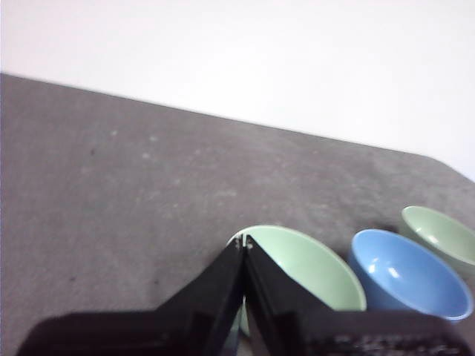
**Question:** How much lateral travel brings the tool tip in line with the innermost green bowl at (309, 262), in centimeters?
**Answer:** About 7.2 centimeters right, I think.

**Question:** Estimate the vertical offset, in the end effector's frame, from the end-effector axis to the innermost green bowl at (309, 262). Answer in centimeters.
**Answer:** Move the gripper 14.9 centimeters down.

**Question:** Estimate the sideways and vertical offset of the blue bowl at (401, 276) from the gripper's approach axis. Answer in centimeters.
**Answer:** Move 20.8 centimeters right and 20.6 centimeters down.

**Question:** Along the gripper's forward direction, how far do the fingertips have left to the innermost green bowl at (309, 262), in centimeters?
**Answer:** Roughly 21.4 centimeters.

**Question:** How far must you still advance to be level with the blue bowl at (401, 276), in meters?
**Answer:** 0.268 meters or so.

